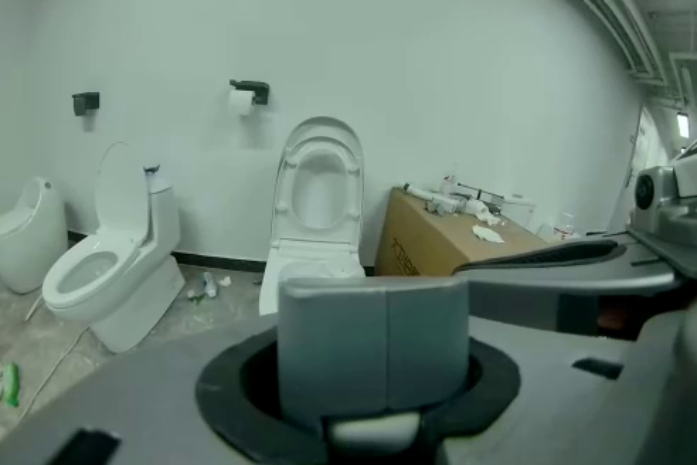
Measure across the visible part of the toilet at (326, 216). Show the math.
Actual size ≈ 37.3 cm
Opposite edges: (272, 216), (361, 216)
Apparent size = 361 - 272 = 89 px
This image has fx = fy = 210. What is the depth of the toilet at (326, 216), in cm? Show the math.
Depth = focal length · actual size / apparent size = 210 · 37.3 / 89 = 88.0 cm
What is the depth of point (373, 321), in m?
0.062
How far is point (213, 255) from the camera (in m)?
1.213
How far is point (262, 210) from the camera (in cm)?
116.4
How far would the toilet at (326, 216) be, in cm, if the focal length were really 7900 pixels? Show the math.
Depth = focal length · actual size / apparent size = 7900 · 37.3 / 89 = 3310.9 cm
